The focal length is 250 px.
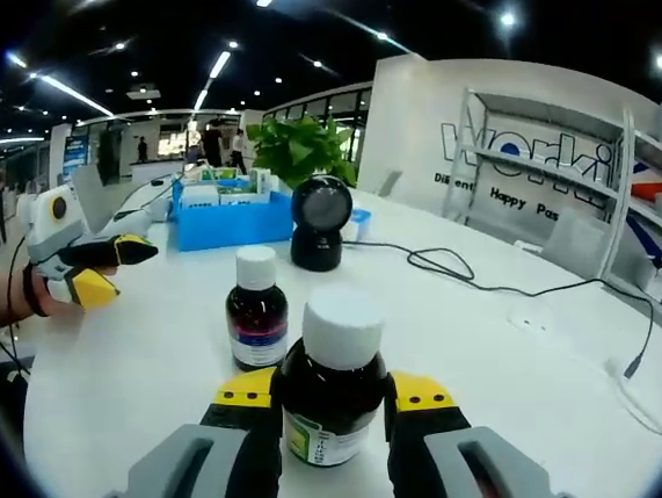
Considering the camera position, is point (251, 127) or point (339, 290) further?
point (251, 127)

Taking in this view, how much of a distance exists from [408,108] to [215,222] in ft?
10.172

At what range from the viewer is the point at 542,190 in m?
1.630

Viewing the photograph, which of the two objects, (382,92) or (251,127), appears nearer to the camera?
(251,127)

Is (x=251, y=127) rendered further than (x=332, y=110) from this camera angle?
No

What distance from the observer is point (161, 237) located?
0.414 meters

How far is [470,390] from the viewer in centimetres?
16.7

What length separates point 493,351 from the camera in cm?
21.6

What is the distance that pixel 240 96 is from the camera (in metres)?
5.270

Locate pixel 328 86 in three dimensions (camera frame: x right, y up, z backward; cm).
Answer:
(-8.7, 345.3, -440.0)

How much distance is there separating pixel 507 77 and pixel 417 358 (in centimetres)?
298.3

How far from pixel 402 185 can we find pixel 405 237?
2.669 metres

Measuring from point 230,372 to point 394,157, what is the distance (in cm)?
317.8

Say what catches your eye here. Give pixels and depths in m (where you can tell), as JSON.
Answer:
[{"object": "green plant", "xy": [298, 149], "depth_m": 0.630}, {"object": "white table", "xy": [518, 365], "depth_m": 0.189}, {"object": "cable", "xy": [471, 283]}, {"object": "black scanner", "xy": [319, 221], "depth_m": 0.351}, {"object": "purple label", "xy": [260, 341], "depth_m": 0.158}, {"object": "brown medicine bottle", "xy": [332, 379], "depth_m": 0.078}]

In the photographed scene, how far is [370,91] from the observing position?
3717 millimetres

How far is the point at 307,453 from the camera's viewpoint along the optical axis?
9.3 centimetres

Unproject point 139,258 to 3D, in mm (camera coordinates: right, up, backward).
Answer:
(-188, -8, -187)

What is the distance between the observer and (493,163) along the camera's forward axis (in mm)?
2018
